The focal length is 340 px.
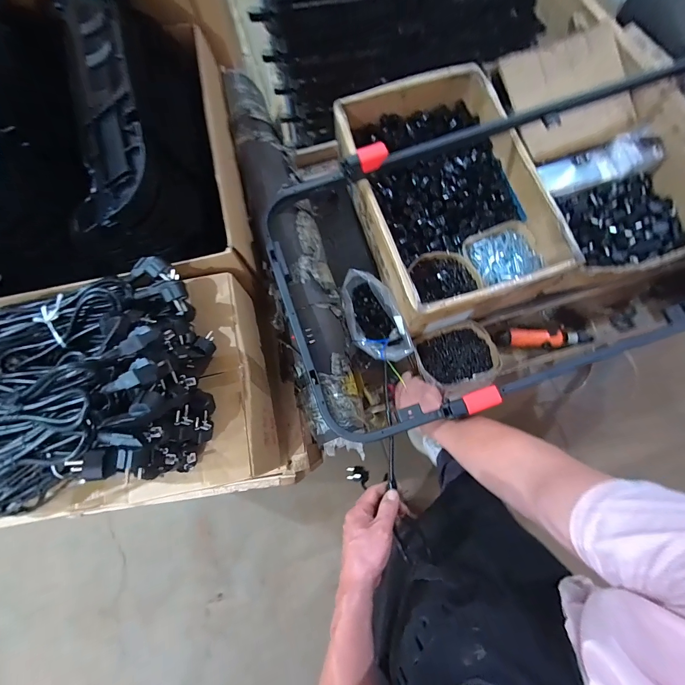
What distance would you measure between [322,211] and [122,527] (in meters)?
1.417

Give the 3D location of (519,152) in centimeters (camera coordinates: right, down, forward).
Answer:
(38.1, -41.0, 74.3)

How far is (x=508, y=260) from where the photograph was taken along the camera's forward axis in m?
0.771

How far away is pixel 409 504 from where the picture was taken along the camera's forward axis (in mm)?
1249

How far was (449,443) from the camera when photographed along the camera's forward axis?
21.30 inches

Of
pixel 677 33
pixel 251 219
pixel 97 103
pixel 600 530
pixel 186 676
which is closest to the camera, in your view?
pixel 600 530

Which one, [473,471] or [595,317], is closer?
[473,471]

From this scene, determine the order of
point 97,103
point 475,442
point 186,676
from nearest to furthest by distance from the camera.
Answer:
point 475,442 → point 97,103 → point 186,676

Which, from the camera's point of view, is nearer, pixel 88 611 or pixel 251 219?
pixel 251 219

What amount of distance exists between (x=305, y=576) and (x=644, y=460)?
4.415 ft

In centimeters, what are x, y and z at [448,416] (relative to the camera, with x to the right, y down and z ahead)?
(16.3, 11.4, 52.7)

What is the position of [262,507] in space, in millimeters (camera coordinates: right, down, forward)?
(-329, 677, 1410)

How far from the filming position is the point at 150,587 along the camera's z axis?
1339mm

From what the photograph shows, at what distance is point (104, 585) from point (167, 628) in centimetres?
29.1

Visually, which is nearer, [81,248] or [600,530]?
[600,530]

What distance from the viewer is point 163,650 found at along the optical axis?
1.299 meters

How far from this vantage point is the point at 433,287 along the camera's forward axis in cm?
76.6

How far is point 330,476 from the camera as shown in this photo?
4.692ft

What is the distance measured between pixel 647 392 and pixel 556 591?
3.528 ft

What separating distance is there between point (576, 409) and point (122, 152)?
1552mm

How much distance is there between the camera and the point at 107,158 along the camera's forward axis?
0.522 meters

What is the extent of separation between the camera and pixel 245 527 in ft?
4.554

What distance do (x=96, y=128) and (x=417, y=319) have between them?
0.615 metres
